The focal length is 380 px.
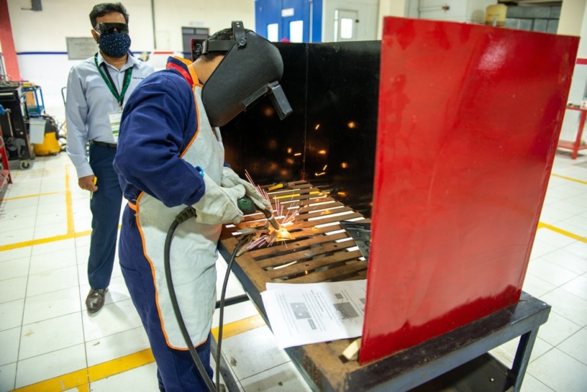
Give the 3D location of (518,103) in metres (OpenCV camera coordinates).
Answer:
(0.52, -0.22, 0.88)

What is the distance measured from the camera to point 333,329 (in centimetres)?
101

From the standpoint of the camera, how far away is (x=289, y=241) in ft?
5.20

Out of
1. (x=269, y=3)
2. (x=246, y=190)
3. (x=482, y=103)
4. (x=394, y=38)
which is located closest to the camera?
(x=394, y=38)

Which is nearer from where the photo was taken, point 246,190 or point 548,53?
point 548,53

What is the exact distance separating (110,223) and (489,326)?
7.10ft

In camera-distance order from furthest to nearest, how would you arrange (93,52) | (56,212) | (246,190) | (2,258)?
(93,52) → (56,212) → (2,258) → (246,190)

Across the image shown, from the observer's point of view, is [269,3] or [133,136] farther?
[269,3]

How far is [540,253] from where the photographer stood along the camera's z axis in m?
3.27

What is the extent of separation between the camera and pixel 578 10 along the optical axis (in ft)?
21.2

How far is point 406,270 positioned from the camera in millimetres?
850

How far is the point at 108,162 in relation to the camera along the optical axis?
91.3 inches

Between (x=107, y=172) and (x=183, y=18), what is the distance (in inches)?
370

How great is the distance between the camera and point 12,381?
1966 millimetres

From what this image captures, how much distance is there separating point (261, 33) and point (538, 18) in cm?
630

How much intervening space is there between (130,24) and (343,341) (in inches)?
425

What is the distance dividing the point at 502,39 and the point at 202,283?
1.14 meters

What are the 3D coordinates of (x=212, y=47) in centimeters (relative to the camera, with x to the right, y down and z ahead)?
(-27, -49, 126)

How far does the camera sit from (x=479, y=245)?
3.16 ft

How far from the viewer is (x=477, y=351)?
1014 mm

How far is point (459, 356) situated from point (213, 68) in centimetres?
115

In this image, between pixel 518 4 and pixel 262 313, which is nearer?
pixel 262 313

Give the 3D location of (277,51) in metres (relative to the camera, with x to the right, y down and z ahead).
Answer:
(-0.06, -0.50, 1.33)
